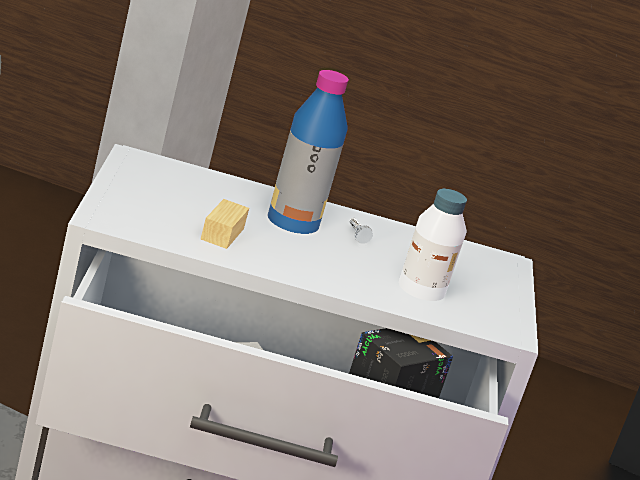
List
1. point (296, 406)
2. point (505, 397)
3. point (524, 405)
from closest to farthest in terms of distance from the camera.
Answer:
1. point (296, 406)
2. point (505, 397)
3. point (524, 405)

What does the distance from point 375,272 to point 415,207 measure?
290.1cm

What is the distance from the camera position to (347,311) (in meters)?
1.511

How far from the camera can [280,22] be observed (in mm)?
4359

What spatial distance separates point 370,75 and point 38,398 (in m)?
2.866

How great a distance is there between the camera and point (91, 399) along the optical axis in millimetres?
1447

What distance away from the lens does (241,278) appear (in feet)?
4.944

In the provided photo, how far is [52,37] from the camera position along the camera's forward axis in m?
4.550

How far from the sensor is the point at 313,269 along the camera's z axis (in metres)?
1.547

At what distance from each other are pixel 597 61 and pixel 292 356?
270.8 cm

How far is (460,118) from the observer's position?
433.4 centimetres

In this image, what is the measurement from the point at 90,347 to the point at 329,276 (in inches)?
10.09

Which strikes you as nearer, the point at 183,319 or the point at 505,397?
the point at 505,397

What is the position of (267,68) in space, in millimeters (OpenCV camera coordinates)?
(-148, -485, 4420)

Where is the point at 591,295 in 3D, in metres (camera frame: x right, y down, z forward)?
(0.770, 0.157, 4.435)

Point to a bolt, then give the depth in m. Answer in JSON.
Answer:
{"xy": [361, 231], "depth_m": 1.619}

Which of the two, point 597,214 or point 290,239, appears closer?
point 290,239

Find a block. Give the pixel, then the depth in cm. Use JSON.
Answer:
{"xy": [224, 223], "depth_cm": 153.1}

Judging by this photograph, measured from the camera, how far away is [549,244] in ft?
14.463
